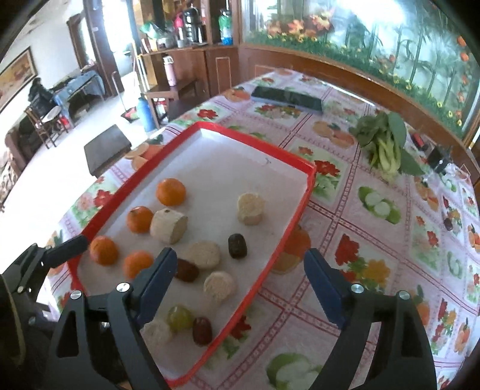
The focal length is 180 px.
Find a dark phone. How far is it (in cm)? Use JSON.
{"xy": [262, 94], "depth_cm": 36.6}
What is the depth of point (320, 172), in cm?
25.0
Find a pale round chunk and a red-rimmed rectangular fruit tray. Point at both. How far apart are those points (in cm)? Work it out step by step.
Pale round chunk: pixel (250, 203), depth ~ 18.1 cm
Red-rimmed rectangular fruit tray: pixel (219, 164), depth ~ 25.6 cm
Offset in the image plane ~ 6.7 cm
Depth offset = 25.6 - 18.1 = 7.5 cm
Straight-line distance = sqrt(offset in the image plane**2 + depth offset**2) = sqrt(6.7**2 + 7.5**2) = 10.1 cm
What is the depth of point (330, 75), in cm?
83.0
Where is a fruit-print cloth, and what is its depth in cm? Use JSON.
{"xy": [394, 247], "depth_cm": 17.7}
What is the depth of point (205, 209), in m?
0.217
